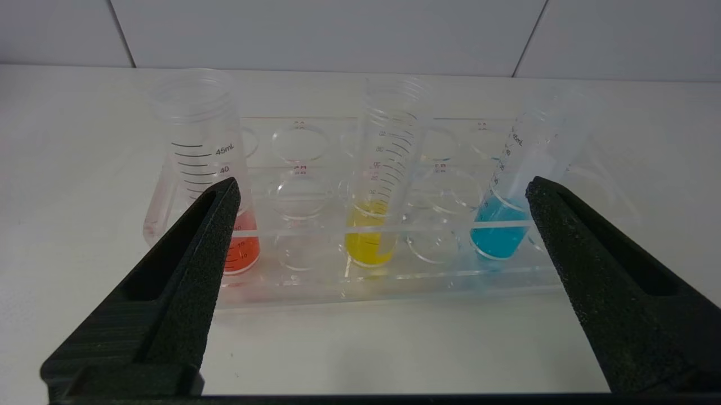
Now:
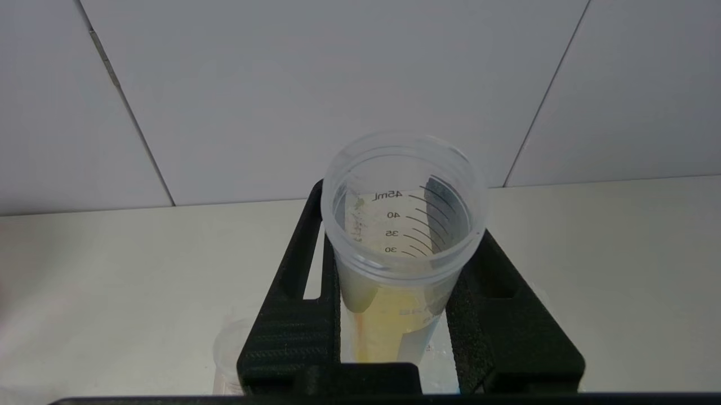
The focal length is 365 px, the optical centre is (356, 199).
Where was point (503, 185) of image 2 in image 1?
[512, 75]
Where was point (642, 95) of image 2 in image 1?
out of view
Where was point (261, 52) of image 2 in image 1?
out of view
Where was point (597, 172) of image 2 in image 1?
[610, 64]
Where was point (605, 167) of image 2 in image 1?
[619, 59]
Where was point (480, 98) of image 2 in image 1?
out of view
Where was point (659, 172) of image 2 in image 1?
[674, 71]
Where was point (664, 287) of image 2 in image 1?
[684, 169]
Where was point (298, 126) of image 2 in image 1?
out of view
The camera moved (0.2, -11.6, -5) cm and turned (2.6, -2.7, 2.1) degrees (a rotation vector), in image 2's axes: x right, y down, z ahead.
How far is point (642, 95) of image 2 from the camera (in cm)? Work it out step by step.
Same point in image 1: out of view, so can't triangulate
Depth ≈ 38.4 cm
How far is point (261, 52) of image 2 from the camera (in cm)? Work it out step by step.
Same point in image 1: out of view, so can't triangulate
Depth ≈ 29.9 cm
